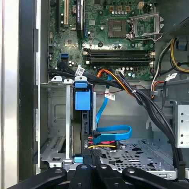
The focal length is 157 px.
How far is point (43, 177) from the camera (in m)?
0.101
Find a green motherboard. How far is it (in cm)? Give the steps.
Location: (113, 35)
Edges: (49, 39), (152, 40)
Apparent size = √((152 - 49)² + (40 - 39)²) = 103 px
Actual size ≈ 23.8 cm
Distance = focal length × actual size / apparent size = 157 × 23.8 / 103 = 36.3 cm
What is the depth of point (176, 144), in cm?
21.8
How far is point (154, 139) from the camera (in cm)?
36.1
